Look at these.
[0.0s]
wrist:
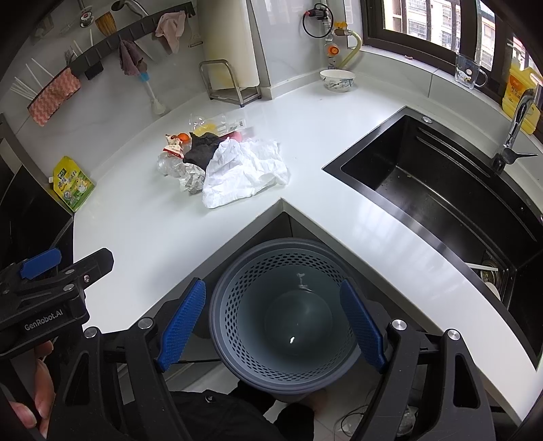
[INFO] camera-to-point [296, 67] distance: 0.53 m.
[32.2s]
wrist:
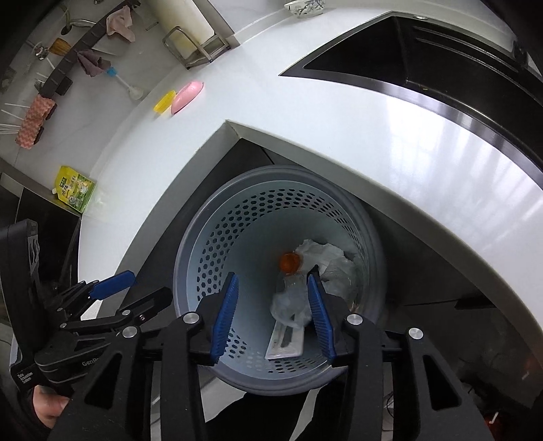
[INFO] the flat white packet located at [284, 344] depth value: 0.27 m.
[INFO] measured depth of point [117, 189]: 0.34 m.
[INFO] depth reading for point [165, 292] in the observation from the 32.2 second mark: 0.15 m.
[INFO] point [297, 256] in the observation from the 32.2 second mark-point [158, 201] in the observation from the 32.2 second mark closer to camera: Point [158, 201] in the observation from the 32.2 second mark.
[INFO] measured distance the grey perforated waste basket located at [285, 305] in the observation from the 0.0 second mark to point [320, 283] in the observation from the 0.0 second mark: 0.13 m.
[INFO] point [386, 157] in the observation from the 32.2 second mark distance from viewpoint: 0.12 m.
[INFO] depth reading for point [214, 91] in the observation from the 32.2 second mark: 0.29 m.
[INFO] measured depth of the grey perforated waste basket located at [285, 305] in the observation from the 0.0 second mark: 0.54 m.
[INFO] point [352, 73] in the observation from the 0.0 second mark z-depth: 0.49 m.
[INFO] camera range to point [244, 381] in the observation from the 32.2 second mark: 0.18 m.
